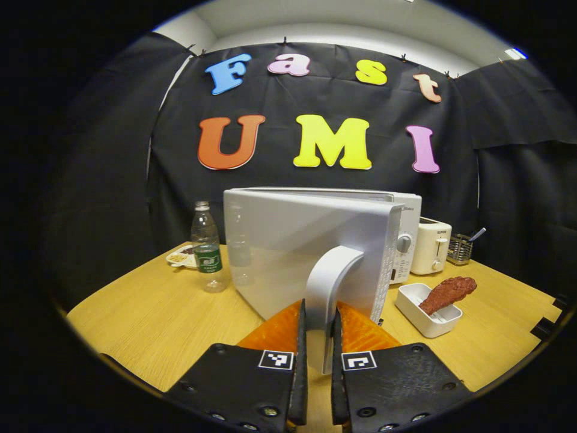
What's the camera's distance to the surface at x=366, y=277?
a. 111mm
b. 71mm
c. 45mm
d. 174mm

a

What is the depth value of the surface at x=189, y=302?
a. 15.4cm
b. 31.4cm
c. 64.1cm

b

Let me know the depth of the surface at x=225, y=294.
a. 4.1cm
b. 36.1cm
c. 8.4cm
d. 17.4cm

b

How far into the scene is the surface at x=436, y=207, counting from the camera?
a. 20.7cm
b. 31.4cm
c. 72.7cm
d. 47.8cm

c

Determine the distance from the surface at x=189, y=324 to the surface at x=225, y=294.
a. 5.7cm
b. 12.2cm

b

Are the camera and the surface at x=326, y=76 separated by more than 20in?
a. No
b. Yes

b

